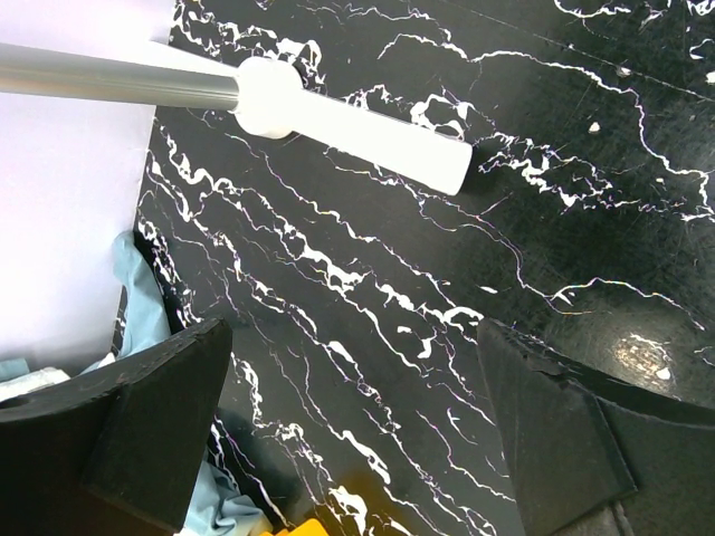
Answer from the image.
Measure the straight-line distance from point (299, 322) to point (606, 197). Use inches. Just the number.
9.6
So how far is point (232, 189) from point (92, 60), in inches? Just the number.
6.6
In this picture, how far from the camera is point (92, 60), in inches? Just the number.
9.7
Along the viewing direction, how far away is point (232, 189), in inches? Just the number.
15.9
Is it the case that point (606, 197) is closer to the camera than point (389, 168)?
Yes.
I want to know how far point (619, 354) is from the camera. Use inches. Just the number.
8.7
